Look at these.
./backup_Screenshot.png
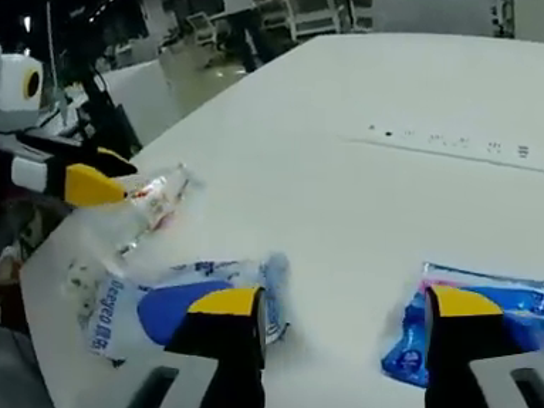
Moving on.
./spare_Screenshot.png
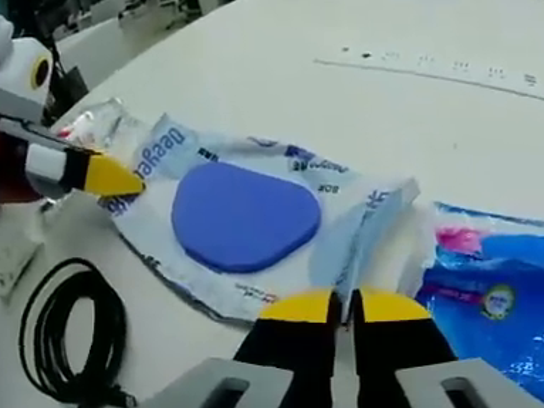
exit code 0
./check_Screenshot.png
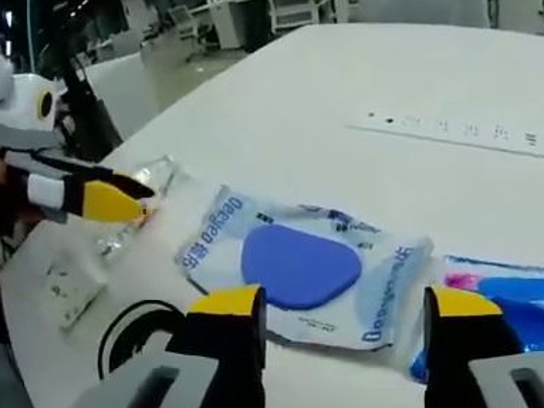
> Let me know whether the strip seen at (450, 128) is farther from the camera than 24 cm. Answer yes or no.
Yes.
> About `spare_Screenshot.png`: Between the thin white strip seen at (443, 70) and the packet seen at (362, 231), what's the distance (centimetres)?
23 cm.
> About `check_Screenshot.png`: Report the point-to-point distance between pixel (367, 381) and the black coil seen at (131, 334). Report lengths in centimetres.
21 cm.
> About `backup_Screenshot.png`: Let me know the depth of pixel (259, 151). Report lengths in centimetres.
48 cm.
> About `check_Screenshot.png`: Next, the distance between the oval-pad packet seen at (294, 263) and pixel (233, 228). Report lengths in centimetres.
8 cm.
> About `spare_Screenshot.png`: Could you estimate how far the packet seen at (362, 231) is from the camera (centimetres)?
15 cm.
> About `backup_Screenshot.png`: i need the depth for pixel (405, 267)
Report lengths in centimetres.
25 cm.
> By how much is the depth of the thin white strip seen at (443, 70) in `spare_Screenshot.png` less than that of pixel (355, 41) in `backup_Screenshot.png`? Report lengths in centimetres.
55 cm.
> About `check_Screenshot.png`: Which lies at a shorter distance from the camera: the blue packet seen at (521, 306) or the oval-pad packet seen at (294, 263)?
The blue packet.
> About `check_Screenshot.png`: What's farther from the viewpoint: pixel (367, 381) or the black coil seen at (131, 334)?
The black coil seen at (131, 334).
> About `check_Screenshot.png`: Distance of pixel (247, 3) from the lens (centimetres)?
300 cm.
